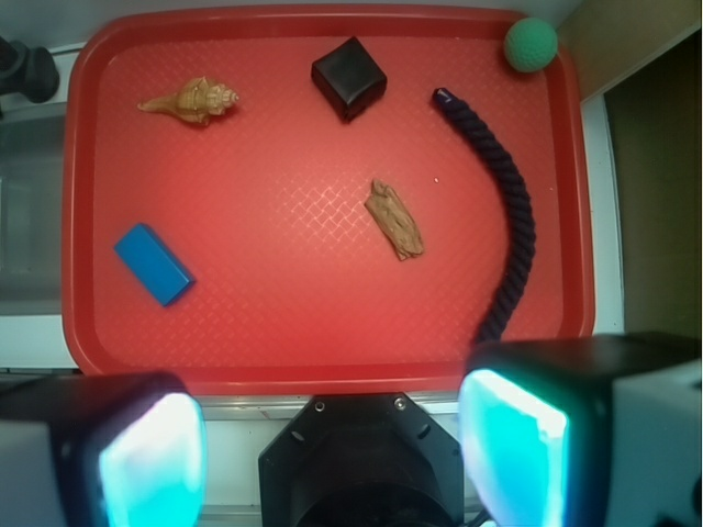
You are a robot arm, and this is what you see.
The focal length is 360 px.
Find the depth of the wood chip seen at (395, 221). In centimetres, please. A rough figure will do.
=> 27 centimetres from the camera.
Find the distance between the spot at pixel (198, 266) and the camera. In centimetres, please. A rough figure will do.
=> The depth is 28 centimetres.
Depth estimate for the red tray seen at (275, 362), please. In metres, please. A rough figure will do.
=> Somewhere near 0.28 metres.
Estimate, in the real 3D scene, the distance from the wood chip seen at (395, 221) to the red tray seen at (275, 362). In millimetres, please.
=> Approximately 141 millimetres.
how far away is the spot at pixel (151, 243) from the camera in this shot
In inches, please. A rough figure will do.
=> 10 inches, roughly.
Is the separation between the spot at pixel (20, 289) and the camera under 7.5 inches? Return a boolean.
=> False
